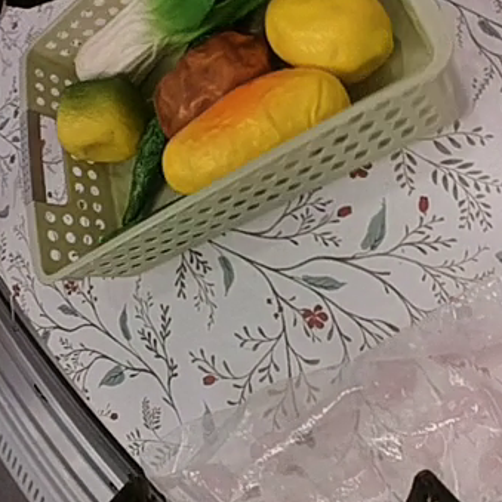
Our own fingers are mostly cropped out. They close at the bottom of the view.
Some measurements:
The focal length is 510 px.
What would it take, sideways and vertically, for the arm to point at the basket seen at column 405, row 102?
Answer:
right 0.061m, then up 0.049m
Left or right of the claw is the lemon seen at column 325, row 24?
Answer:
right
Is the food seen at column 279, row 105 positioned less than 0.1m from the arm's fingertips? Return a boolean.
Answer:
false
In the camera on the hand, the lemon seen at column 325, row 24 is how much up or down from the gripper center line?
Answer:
up 0.084m
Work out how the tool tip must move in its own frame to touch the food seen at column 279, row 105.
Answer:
right 0.002m, then up 0.042m, then forward 0.197m
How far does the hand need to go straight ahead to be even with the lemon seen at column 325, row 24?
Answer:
0.216m
